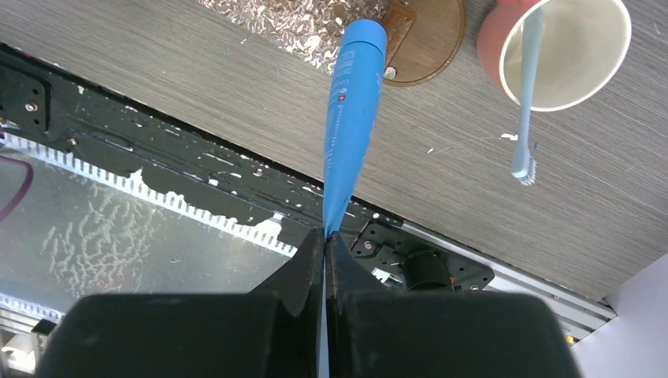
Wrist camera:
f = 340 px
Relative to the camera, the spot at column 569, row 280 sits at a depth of 48.3 cm.
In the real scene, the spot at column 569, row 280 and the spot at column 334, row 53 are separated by 47.0 cm, point to point.
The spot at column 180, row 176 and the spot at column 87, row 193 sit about 14.7 cm from each other.
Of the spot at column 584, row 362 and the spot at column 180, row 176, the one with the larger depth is the spot at column 584, row 362.
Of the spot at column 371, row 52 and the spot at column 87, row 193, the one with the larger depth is the spot at column 87, row 193.
